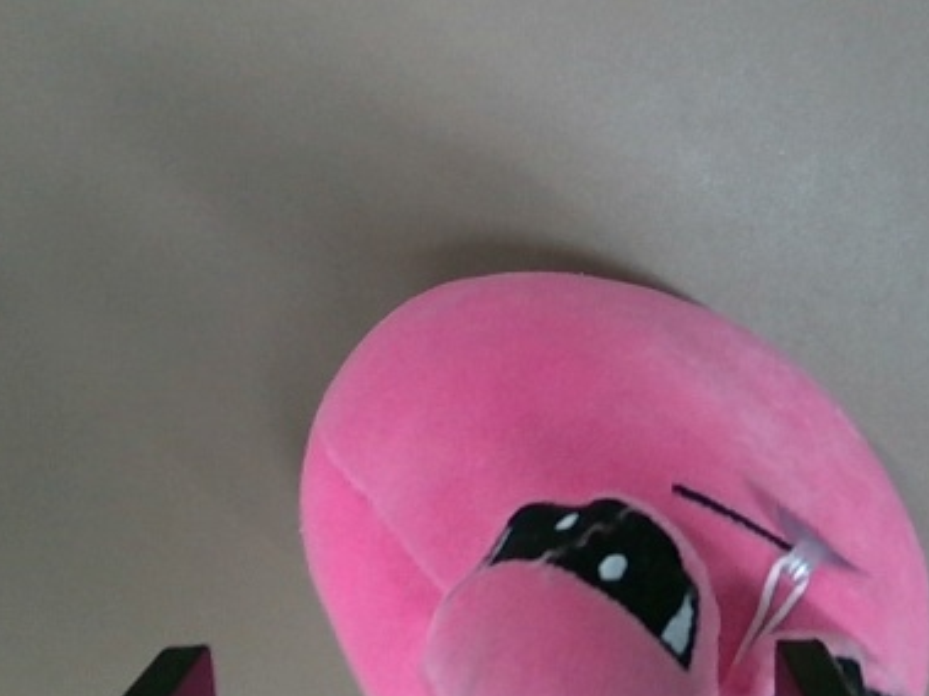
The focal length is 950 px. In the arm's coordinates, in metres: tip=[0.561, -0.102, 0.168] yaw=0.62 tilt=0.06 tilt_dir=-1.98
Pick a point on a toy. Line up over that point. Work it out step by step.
Toy: at (518, 631)
Spot straight below the gripper: (511, 595)
Error right in the image ≈ 0.002 m
Error up in the image ≈ -0.005 m
Image right, in the arm's axes = (cos(yaw), sin(yaw)) = (cos(0.62), sin(0.62)) = (0.814, 0.581)
Image up, in the arm's axes = (-sin(yaw), cos(yaw)) = (-0.581, 0.814)
Move = error right * image right + error up * image up = 0.002 * (0.814, 0.581) + (-0.005) * (-0.581, 0.814) = (0.005, -0.003) m
Goal = tip + move = (0.561, -0.102) + (0.005, -0.003) = (0.566, -0.105) m
Length of the move = sqrt(0.005^2 + (-0.003)^2) = 0.006 m
Lined up before the move (within 0.02 m)? 0.006 < 0.02, so yes
